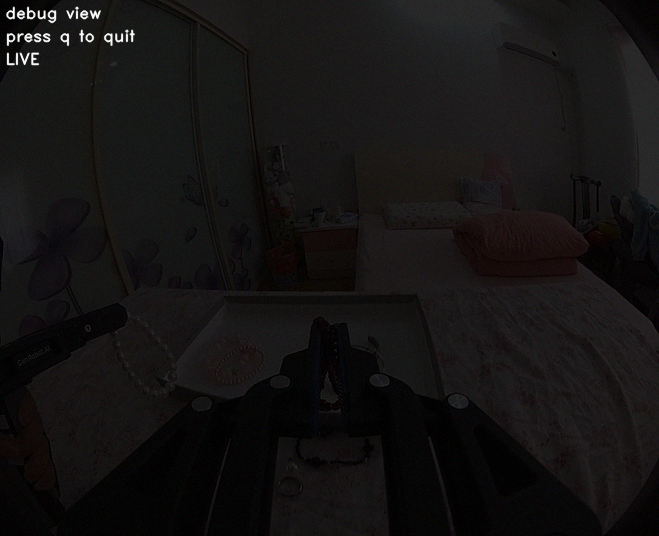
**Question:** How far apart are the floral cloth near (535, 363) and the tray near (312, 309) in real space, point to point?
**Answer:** About 13.4 in

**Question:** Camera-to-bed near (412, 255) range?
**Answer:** About 52.5 in

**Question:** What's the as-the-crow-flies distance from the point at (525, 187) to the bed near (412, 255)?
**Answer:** About 68.5 in

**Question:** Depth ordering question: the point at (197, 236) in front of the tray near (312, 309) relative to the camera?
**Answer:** No

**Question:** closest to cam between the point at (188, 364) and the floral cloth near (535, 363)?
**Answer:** The floral cloth near (535, 363)

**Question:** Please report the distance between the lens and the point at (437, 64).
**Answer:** About 62.0 in

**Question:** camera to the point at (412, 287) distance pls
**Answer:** About 41.3 in

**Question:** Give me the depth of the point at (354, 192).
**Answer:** About 85.9 in

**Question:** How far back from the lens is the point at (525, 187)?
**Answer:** About 73.5 in

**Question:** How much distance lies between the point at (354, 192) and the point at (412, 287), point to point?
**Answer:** About 53.8 in

